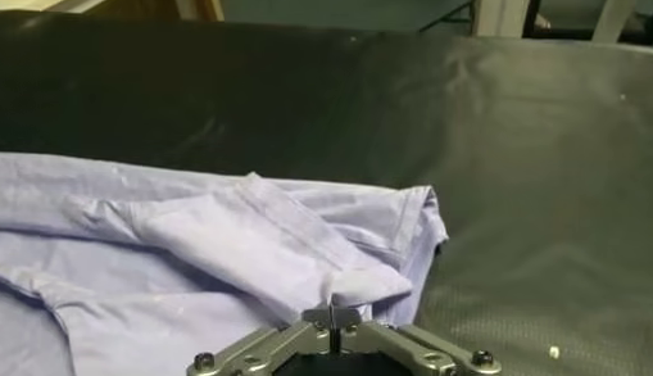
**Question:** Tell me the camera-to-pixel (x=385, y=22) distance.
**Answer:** 2588mm

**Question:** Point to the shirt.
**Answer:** (x=154, y=245)

